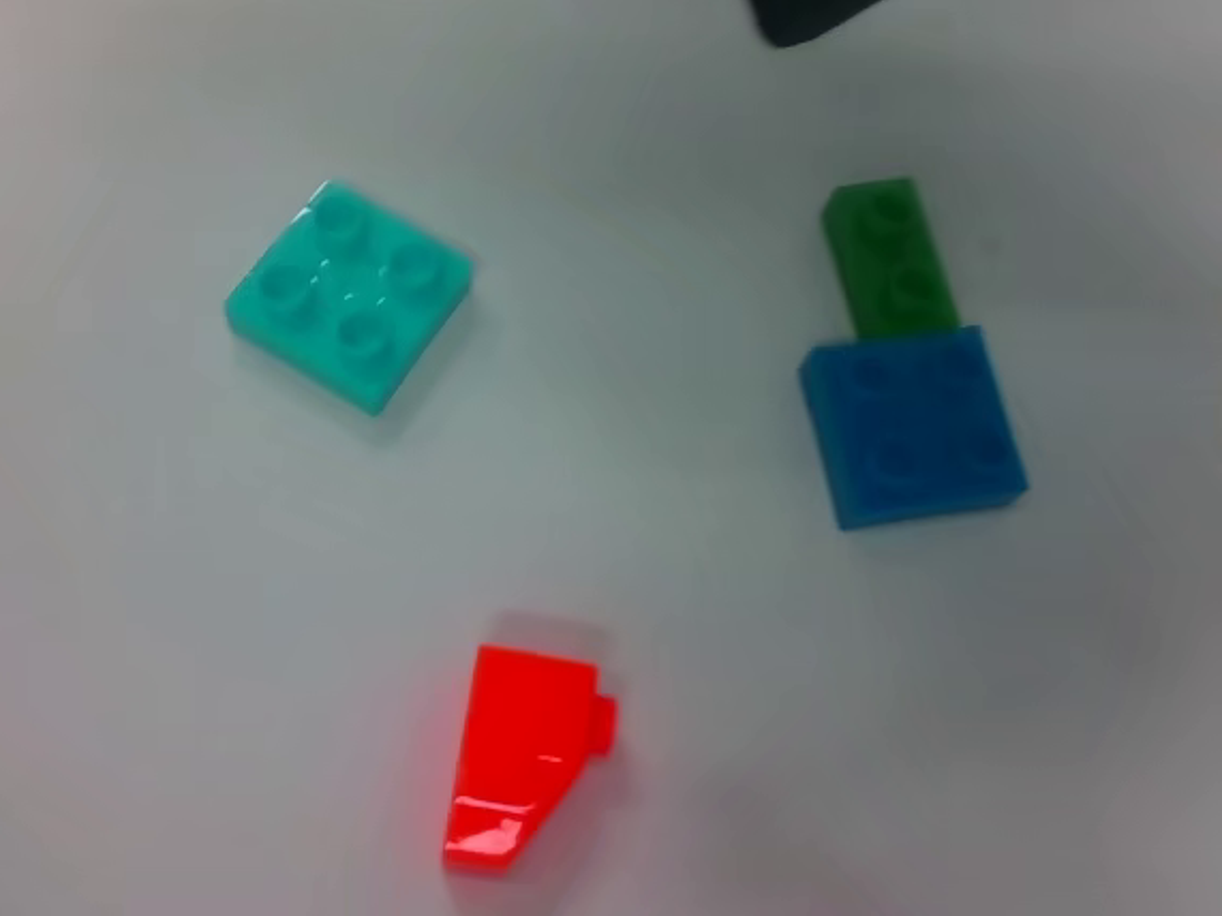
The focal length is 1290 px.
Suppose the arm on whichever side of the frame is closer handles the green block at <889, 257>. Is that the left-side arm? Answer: no
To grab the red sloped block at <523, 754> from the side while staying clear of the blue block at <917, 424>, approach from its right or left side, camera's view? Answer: left
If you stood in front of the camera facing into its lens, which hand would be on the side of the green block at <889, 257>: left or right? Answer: left
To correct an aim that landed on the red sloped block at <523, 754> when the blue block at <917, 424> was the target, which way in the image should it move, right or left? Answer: right
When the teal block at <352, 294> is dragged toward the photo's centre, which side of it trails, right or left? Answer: left
